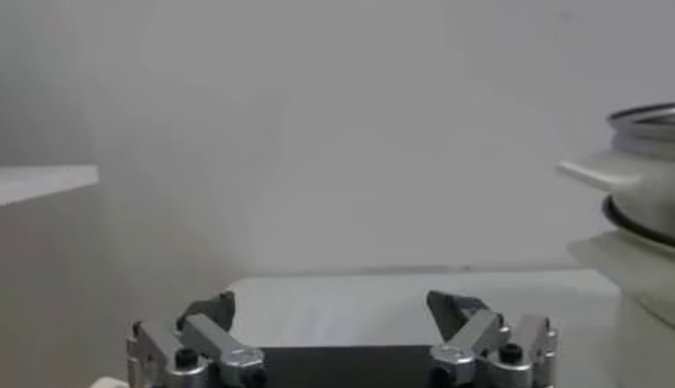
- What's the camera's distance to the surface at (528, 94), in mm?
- About 651 millimetres.
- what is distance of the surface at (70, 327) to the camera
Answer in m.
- About 0.861 metres.
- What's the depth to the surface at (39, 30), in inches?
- About 29.7 inches.
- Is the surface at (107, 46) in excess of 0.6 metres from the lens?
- Yep.
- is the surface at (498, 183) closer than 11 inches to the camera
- Nope.
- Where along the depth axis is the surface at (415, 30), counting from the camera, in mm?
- About 658 millimetres.
